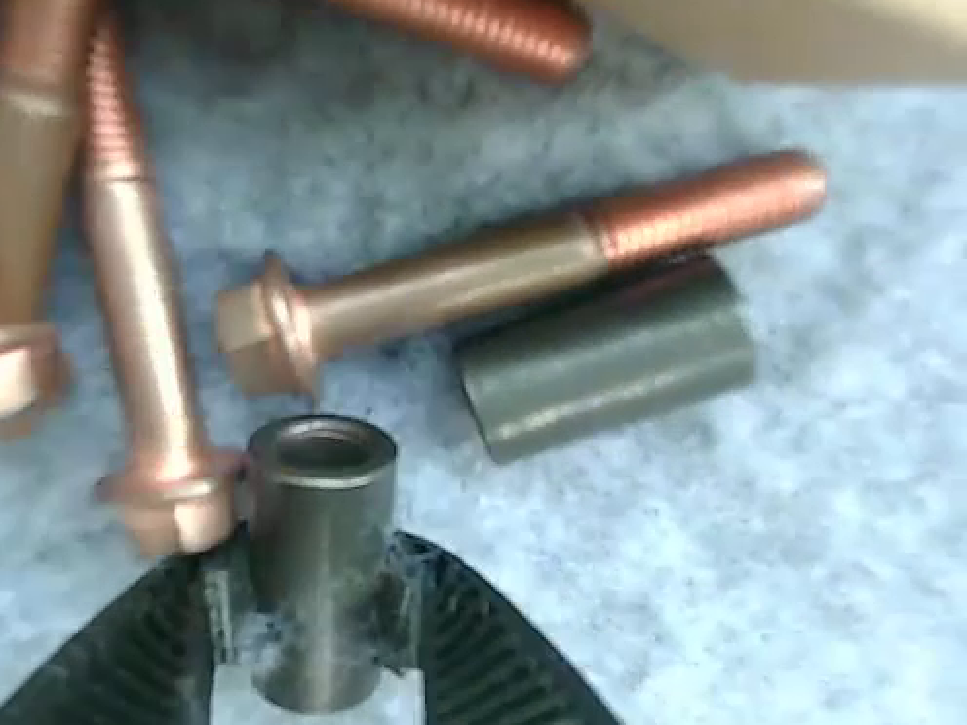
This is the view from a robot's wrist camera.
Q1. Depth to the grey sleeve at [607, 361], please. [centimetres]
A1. 11.5 centimetres.

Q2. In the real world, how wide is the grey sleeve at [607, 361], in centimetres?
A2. 1.9 centimetres.

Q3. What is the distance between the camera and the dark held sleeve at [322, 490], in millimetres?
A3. 101 millimetres.

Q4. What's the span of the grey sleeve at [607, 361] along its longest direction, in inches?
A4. 1.5 inches.

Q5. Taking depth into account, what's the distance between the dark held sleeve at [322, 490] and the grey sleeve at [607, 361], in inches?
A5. 1.7 inches.

